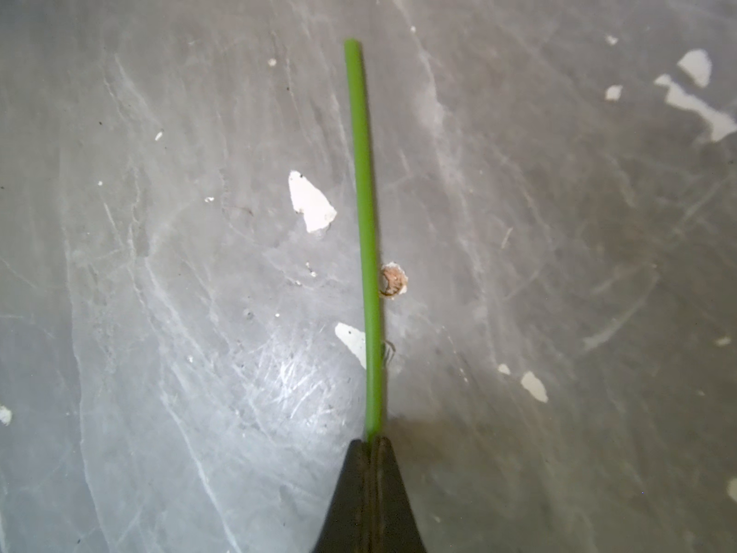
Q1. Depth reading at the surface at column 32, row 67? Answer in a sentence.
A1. It's roughly 12.6 centimetres from the lens.

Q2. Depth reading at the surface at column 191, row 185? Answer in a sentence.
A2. It's roughly 11.1 centimetres from the lens.

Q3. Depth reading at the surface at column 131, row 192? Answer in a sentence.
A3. It's roughly 11.6 centimetres from the lens.

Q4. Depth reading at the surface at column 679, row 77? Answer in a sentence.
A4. It's roughly 8.8 centimetres from the lens.

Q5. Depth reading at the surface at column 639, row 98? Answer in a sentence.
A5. It's roughly 8.9 centimetres from the lens.

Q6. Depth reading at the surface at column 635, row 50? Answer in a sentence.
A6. It's roughly 9.0 centimetres from the lens.

